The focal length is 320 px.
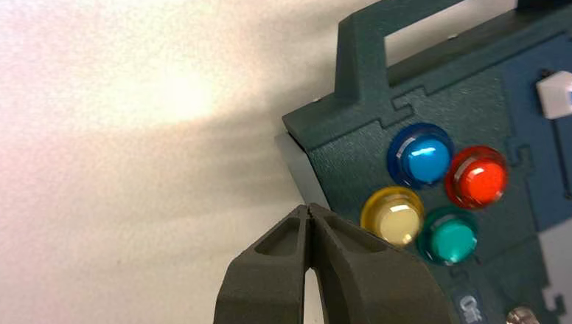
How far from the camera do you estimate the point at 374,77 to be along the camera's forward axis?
143 millimetres

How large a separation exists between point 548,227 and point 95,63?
287 millimetres

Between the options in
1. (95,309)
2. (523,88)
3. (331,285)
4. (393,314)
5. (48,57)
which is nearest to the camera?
(393,314)

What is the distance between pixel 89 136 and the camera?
0.21m

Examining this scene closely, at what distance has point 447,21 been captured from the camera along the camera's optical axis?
0.746 feet

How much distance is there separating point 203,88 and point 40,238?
158 millimetres

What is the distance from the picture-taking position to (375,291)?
0.07 meters

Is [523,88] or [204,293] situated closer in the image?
[523,88]

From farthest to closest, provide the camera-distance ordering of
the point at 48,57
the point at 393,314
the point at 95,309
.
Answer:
the point at 95,309 > the point at 48,57 > the point at 393,314

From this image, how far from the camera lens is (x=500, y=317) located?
184 millimetres

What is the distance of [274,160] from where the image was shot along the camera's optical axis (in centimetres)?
23.4

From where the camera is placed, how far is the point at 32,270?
230 millimetres

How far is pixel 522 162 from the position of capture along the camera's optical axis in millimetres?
162

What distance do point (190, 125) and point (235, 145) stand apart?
0.111 feet

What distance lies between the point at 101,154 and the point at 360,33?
0.18 m

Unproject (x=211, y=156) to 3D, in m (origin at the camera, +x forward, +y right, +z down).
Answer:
(0.228, -0.053, -0.004)

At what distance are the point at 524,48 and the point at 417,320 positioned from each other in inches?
5.73

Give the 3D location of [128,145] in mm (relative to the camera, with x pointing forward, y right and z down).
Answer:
(219, -108, -11)

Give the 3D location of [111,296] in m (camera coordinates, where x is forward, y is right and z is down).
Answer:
(0.243, -0.133, 0.103)

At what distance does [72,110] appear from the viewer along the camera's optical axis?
209 mm

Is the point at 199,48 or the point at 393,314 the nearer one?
the point at 393,314

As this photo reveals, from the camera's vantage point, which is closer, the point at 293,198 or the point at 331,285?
the point at 331,285

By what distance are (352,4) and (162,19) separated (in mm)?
126
